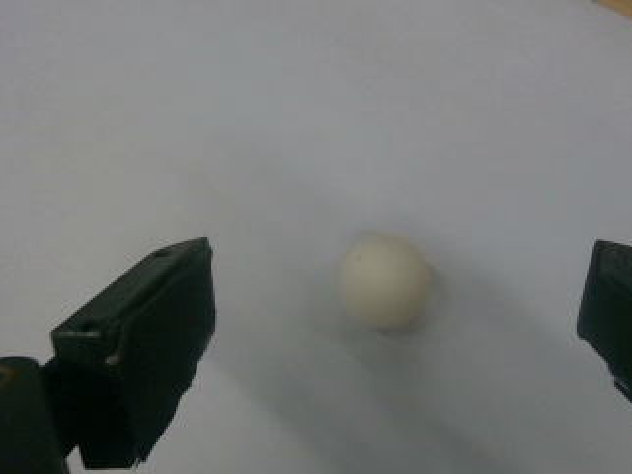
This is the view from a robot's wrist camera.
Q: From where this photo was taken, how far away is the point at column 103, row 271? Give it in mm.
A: 208 mm
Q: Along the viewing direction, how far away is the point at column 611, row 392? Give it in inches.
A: 7.0 in
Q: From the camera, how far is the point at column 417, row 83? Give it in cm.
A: 25.8 cm
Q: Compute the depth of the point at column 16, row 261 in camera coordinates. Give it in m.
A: 0.211 m
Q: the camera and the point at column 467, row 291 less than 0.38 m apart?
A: yes
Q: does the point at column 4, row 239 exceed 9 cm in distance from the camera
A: yes
